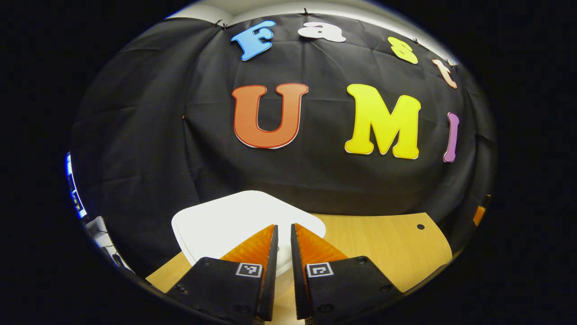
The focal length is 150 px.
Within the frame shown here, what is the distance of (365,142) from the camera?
1.454ft

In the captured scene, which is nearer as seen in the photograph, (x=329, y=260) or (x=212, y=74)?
(x=329, y=260)

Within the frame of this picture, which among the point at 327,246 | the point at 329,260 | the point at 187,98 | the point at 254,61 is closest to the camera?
the point at 329,260

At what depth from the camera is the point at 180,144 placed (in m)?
0.563

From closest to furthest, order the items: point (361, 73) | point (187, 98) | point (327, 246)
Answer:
point (327, 246), point (361, 73), point (187, 98)

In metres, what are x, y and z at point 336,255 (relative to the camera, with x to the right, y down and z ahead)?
(0.037, 0.074, 0.081)

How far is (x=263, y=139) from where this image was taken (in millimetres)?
514

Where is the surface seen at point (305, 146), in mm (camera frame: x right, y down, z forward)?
(65, -76, 495)

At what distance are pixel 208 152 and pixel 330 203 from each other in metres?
0.585

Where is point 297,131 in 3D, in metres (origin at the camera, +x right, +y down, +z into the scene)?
(0.037, -0.135, 0.487)

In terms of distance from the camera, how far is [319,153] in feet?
1.610

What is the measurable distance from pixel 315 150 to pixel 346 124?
0.151m

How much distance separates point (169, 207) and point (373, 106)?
1.012m

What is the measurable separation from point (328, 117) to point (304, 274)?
1.607ft

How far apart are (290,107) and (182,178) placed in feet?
2.058

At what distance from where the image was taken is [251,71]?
46.8 cm

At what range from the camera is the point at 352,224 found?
512 mm

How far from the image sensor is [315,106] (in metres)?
0.455

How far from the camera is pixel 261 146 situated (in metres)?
0.521

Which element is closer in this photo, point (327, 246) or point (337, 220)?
point (327, 246)

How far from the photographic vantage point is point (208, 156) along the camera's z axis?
23.44 inches

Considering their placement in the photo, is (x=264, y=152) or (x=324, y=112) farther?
(x=264, y=152)

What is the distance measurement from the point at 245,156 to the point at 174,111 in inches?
18.26
